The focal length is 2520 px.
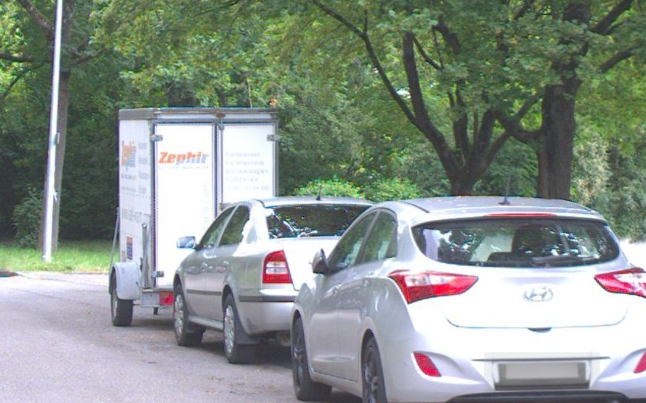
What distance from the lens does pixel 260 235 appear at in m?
22.3

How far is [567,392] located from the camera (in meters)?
14.9

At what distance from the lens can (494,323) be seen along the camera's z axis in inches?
588

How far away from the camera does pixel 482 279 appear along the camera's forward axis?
1499 cm

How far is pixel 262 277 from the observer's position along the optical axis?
21694mm

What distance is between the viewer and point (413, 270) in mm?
15359

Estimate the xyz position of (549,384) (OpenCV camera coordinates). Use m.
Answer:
(1.34, 1.07, 14.99)

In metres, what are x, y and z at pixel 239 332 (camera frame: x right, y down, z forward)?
(-0.75, 1.17, 22.69)

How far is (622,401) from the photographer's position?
15051 millimetres

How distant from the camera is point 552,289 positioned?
15.0 m

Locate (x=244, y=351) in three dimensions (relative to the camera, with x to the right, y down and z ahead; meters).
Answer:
(-0.72, 1.38, 23.24)

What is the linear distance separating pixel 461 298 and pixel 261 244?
6.82 metres

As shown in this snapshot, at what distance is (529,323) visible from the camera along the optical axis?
15.0 m
